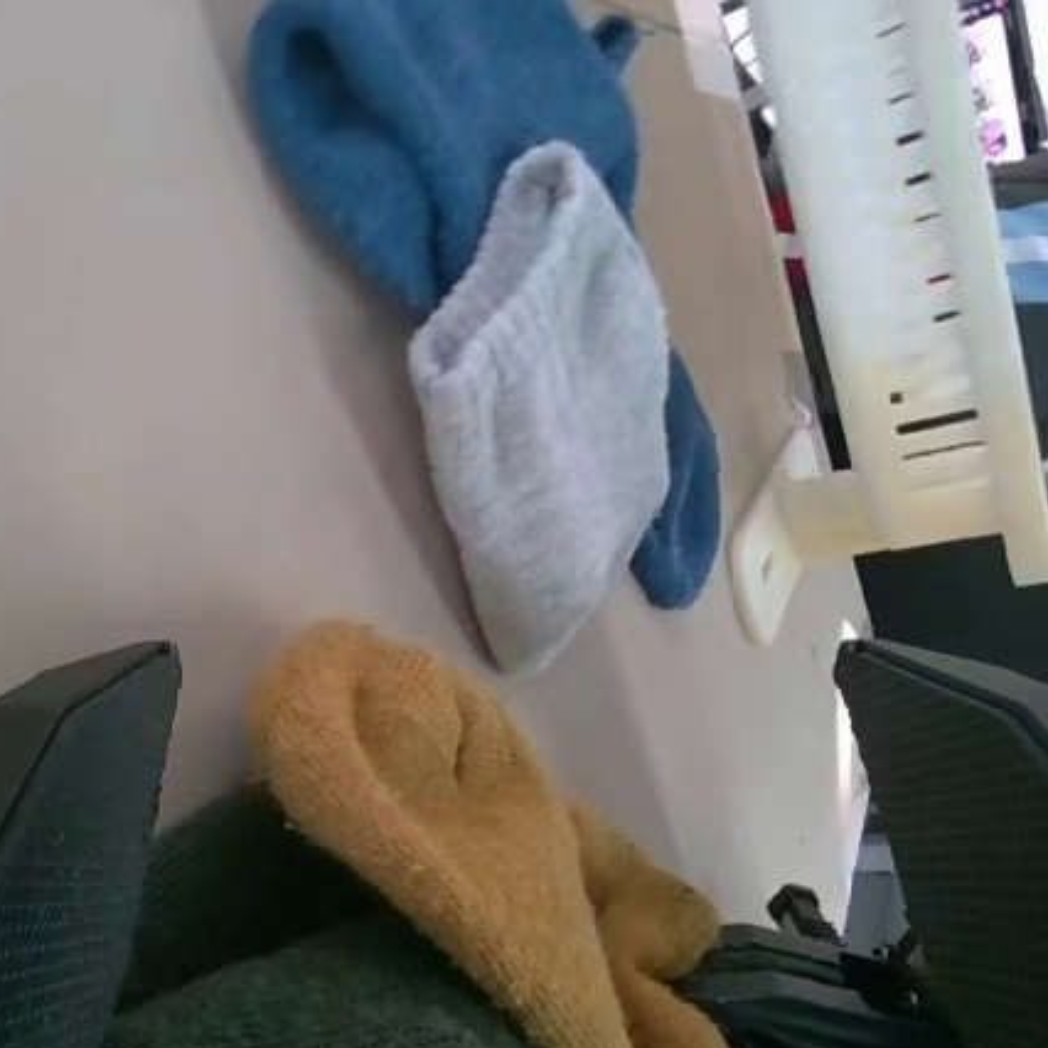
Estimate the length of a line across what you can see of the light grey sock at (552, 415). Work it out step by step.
Actual size ~ 9.0 cm
Edge pixels: (503, 181), (593, 609)
Size in pixels = sqrt((593 - 503)**2 + (609 - 181)**2) = 437 px
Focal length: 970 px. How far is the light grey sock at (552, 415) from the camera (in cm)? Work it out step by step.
Depth = focal length * actual size / size in pixels = 970 * 9.0 / 437 = 20.0 cm
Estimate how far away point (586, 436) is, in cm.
20.8
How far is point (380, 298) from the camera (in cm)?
19.2
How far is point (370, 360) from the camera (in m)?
0.19
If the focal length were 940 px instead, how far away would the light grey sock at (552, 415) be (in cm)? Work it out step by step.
Depth = focal length * actual size / size in pixels = 940 * 9.0 / 437 = 19.4 cm
